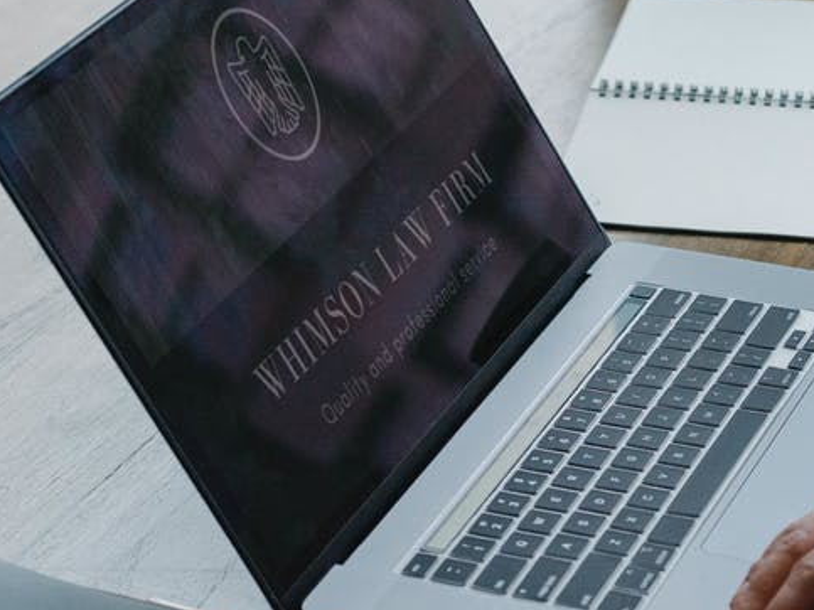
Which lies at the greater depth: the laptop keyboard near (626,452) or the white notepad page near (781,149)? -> the white notepad page
